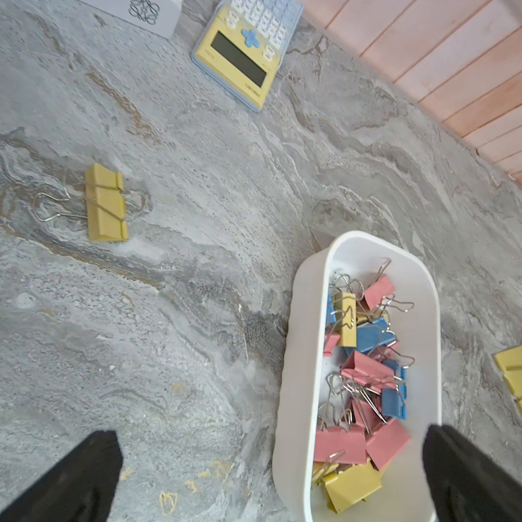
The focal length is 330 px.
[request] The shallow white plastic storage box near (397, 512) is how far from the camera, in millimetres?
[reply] 300 mm, roughly.
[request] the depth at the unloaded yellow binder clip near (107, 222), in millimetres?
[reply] Somewhere near 231 mm.
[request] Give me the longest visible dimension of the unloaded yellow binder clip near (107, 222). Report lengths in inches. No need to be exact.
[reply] I'd say 2 in.
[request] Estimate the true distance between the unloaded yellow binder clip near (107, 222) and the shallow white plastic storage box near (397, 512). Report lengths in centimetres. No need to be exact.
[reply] Roughly 34 cm in a straight line.
